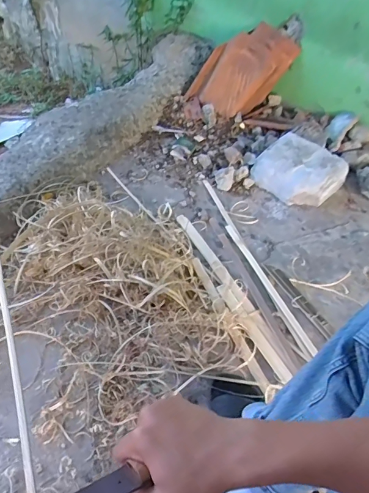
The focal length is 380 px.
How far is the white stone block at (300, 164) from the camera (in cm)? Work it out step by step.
Edges: (265, 149), (335, 192)
Actual size ≈ 26.5 cm
Size in pixels = √((335 - 265)² + (192 - 149)²) = 82 px
Distance from the camera = focal length × actual size / size in pixels = 380 × 26.5 / 82 = 122.8 cm
